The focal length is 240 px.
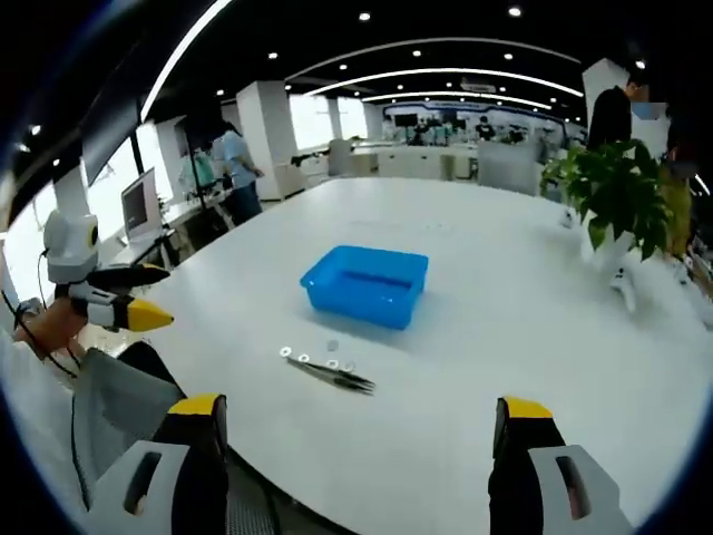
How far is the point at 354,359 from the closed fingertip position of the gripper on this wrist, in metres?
0.16

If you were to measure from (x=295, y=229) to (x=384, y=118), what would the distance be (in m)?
5.50

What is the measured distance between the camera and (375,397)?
0.24 meters

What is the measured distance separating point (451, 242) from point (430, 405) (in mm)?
374

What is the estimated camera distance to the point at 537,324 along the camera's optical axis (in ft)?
0.90

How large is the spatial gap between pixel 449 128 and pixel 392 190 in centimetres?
443.2

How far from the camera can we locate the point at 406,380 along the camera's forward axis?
0.817ft

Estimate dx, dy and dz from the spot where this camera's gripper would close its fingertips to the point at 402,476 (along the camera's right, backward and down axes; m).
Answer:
(0.036, -0.035, 0.115)

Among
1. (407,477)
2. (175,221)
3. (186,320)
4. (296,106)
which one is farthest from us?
(296,106)

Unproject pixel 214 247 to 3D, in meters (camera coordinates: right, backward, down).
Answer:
(-0.476, -0.665, -0.118)

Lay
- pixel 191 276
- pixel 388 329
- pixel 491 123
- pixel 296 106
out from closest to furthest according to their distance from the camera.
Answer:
pixel 388 329
pixel 191 276
pixel 491 123
pixel 296 106

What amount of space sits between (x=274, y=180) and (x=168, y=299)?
369.7cm

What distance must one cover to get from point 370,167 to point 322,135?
1683mm

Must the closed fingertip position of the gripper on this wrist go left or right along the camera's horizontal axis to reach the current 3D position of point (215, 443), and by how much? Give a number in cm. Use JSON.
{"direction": "left", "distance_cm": 6.0}

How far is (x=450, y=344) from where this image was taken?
279mm

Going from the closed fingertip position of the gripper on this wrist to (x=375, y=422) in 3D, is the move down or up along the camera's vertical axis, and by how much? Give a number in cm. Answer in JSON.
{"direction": "down", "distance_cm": 8.0}

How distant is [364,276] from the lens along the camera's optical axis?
41.3cm

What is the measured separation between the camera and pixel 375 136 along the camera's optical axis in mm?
4887

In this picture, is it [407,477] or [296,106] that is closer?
[407,477]

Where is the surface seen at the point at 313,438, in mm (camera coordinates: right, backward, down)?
(-47, -202, 159)

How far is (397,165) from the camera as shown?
8.019 ft

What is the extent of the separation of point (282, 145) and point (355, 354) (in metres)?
4.19

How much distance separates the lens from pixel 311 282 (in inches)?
14.20

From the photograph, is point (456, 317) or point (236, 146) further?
point (236, 146)

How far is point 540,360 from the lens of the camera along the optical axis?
22.7 centimetres

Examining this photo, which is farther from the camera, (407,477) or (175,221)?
(175,221)

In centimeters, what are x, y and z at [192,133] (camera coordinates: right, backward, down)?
(-127.5, -117.7, -115.0)
